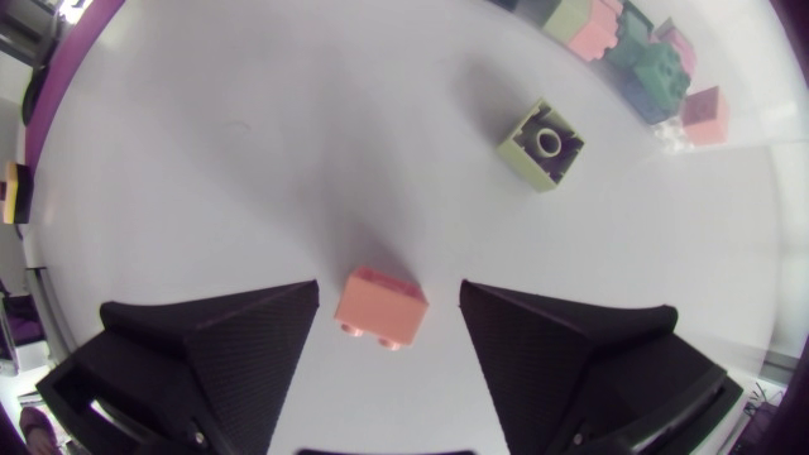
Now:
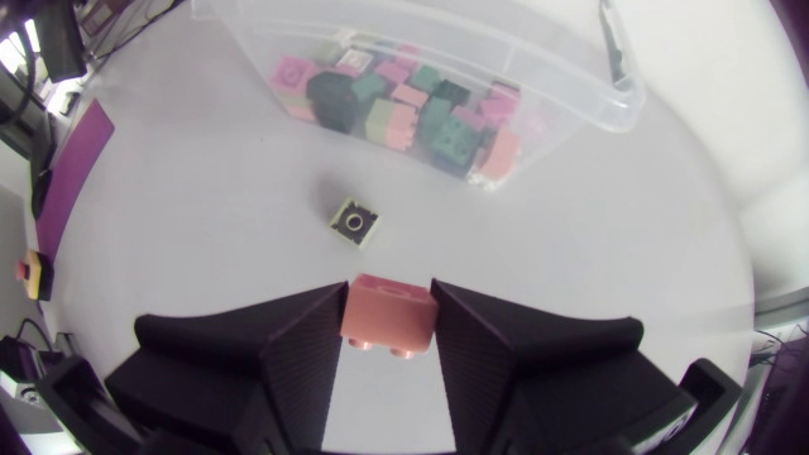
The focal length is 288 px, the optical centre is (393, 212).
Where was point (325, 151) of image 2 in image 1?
[473, 23]
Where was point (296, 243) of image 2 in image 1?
[421, 156]
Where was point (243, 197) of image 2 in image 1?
[319, 65]
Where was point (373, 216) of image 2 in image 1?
[575, 142]
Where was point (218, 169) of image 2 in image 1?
[275, 23]
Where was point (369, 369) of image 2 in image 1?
hidden
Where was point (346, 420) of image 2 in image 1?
[448, 444]
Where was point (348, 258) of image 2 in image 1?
[511, 199]
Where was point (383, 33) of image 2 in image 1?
out of view
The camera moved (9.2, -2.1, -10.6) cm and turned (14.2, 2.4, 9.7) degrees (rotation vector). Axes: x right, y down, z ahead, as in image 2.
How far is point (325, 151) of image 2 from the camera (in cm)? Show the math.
Same point in image 1: (473, 23)
Lens distortion: too large to triangulate
Depth by eye ≈ 27.5 cm
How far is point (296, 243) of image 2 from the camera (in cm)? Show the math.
Same point in image 1: (421, 156)
Lens distortion: small
Corrected for the turn = (421, 156) rotated by (-14.2, -2.4, -9.7) degrees = (405, 225)
Disparity in x = 405 - 296 = 109 px
Pixels from centre = 405 - 393 = 12 px
Depth = (focal length × move right - pixels from centre × move ahead) / disparity = (288 × 9.2 - 12 × (-10.6)) / 109 = (2649.6 - (-127.2)) / 109 = 2776.8 / 109 = 25.5 cm
